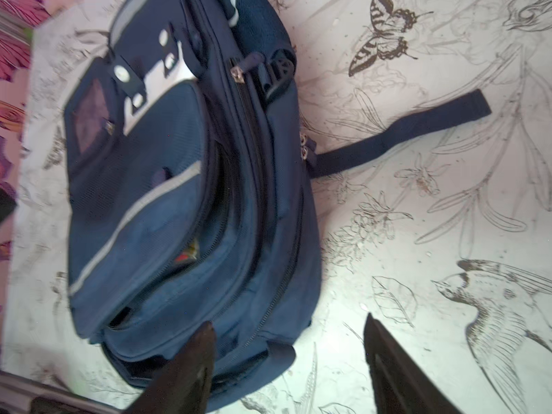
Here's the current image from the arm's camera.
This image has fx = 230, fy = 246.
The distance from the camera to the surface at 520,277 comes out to 18 cm.
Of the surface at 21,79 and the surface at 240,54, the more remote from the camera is the surface at 21,79.
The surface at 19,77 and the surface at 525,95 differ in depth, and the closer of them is the surface at 525,95.
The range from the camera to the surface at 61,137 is 49 cm.
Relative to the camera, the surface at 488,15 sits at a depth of 20 cm.
